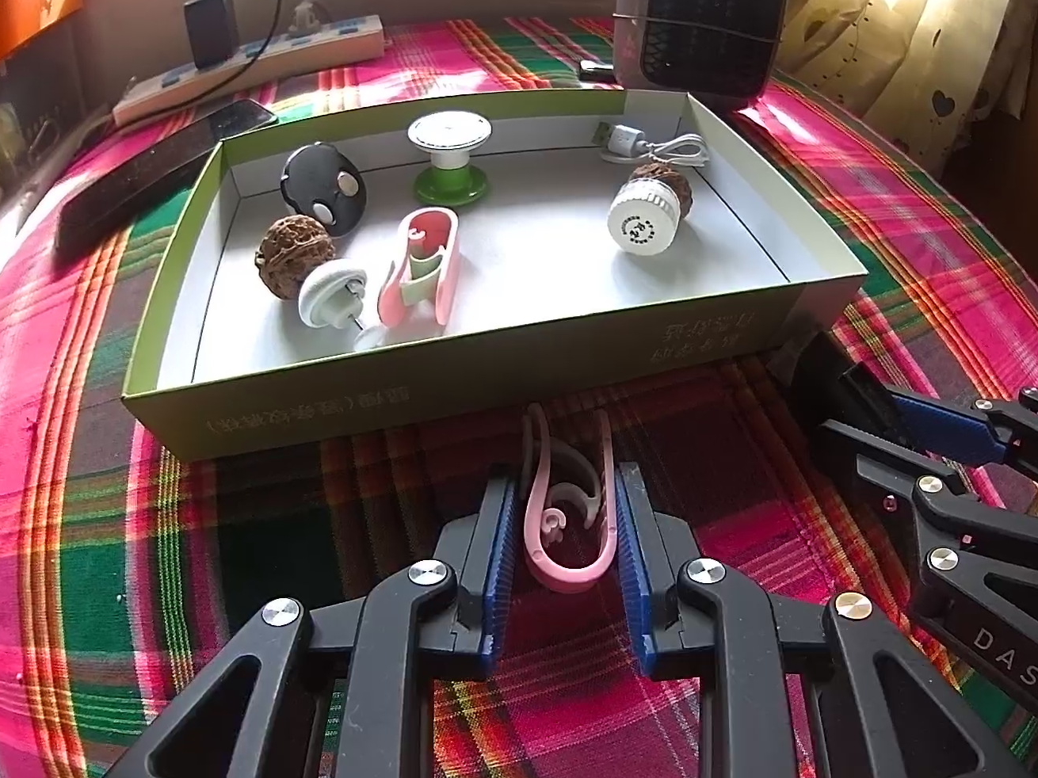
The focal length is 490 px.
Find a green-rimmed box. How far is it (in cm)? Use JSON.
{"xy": [204, 325], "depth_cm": 14.7}
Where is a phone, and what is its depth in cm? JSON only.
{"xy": [168, 167], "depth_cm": 19.9}
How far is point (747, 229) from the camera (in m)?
0.218
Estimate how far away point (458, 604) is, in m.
0.074
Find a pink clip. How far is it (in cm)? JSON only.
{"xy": [428, 253], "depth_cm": 16.6}
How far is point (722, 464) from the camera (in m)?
0.142
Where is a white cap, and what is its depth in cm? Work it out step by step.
Location: (643, 217)
Edges: (611, 205), (676, 227)
Span in pixels = sqrt((676 - 611)^2 + (227 - 205)^2) = 69 px
True span ≈ 2.6 cm
Depth = focal length * true span / span in pixels = 490 * 2.6 / 69 = 18.5 cm
